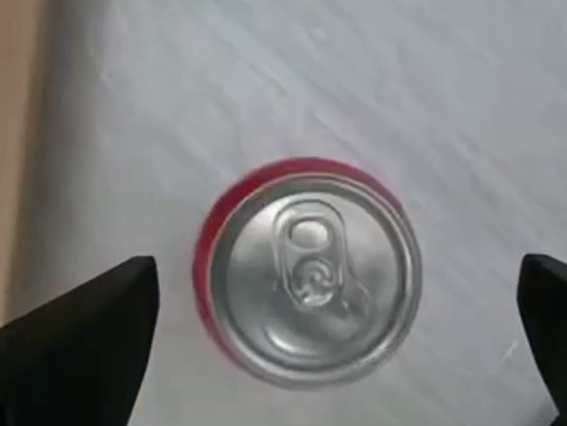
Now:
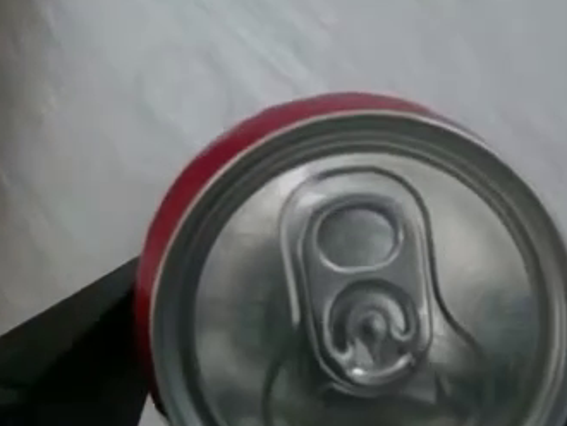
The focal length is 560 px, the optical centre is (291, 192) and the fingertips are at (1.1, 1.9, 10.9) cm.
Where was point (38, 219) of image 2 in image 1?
[98, 227]
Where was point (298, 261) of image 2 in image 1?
[279, 246]
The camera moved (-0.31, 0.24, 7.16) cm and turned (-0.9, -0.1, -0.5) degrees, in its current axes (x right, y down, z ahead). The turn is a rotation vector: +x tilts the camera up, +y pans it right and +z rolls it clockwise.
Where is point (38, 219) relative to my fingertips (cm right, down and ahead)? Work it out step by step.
Same point in image 1: (98, 227)
Lens distortion: small
Without the rotation = (98, 227) rotated by (0.9, 0.1, 0.5) degrees = (99, 216)
Disparity in x = 99 - 38 = 61 px
Pixels from centre = 99 - 291 = -192 px
Depth = (focal length * move right - pixels from centre * move ahead) / disparity = (560 * (-0.31) - (-192) * 7.16) / 61 = (-173.6 - (-1374.72)) / 61 = 1201.12 / 61 = 19.7 cm
Right of the camera = (x - centre x) * depth / focal length = (38 - 291) * 19.7 / 560 = -8.9 cm
Down from the camera = (y - centre y) * depth / focal length = (219 - 192) * 19.7 / 560 = 0.9 cm
Offset = (right, down, depth) - fingertips = (-8.9, 0.9, 19.7) - (1.1, 1.9, 10.9) = (-10.0, -1.0, 8.8) cm
If I closed now, would that point be between the fingertips? no
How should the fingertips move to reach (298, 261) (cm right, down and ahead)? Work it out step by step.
Same point in image 1: (279, 246)
Lens distortion: small
Without the rotation = (279, 246) rotated by (0.9, 0.1, 0.5) degrees = (280, 237)
Disparity in y = 237 - 261 = -24 px
Pixels from centre = 237 - 192 = 45 px
Depth = (focal length * move down - pixels from centre * move ahead) / disparity = (560 * 0.24 - 45 * 7.16) / (-24) = (134.4 - 322.2) / (-24) = -187.8 / (-24) = 7.8 cm
Right of the camera = (x - centre x) * depth / focal length = (298 - 291) * 7.8 / 560 = 0.1 cm
Down from the camera = (y - centre y) * depth / focal length = (261 - 192) * 7.8 / 560 = 1.0 cm
Offset = (right, down, depth) - fingertips = (0.1, 1.0, 7.8) - (1.1, 1.9, 10.9) = (-1.0, -0.9, -3.1) cm
If I closed now, would that point be between the fingertips? no
